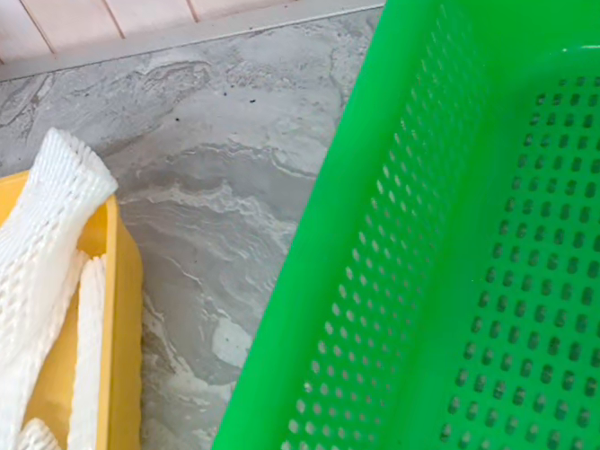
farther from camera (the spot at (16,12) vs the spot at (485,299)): the spot at (16,12)
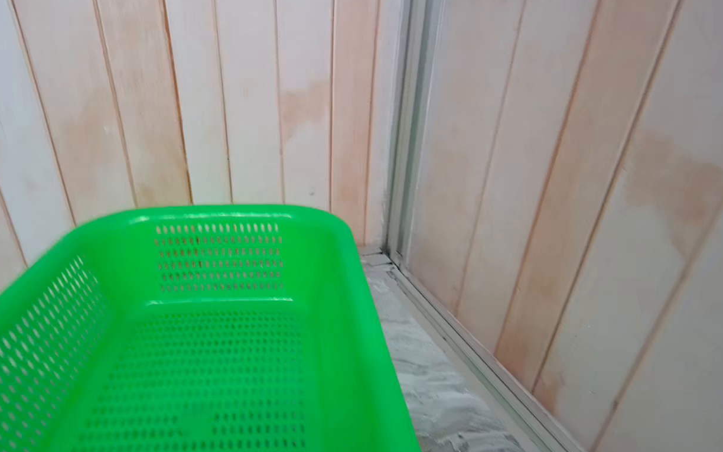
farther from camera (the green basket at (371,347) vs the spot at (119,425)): the spot at (119,425)
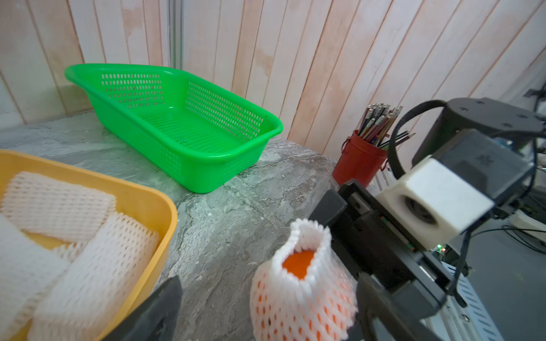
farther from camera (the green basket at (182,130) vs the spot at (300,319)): the green basket at (182,130)
